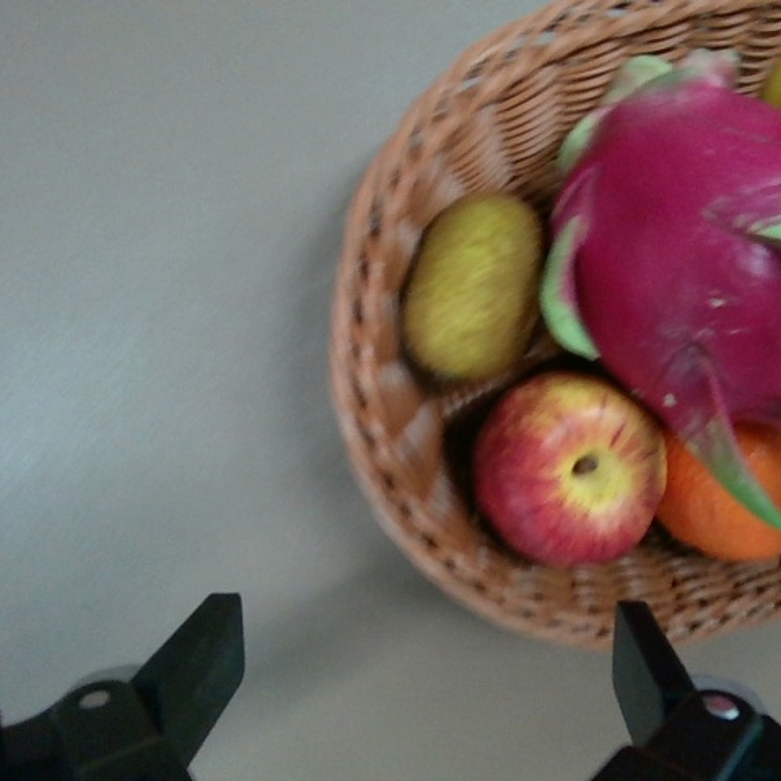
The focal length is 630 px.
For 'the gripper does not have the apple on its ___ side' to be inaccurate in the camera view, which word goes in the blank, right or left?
Right.
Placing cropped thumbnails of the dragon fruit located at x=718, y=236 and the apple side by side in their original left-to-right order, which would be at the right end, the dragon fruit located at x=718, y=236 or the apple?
The dragon fruit.
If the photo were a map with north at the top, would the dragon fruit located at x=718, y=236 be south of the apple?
No.
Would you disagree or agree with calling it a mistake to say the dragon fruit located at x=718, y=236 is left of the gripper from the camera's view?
Agree.
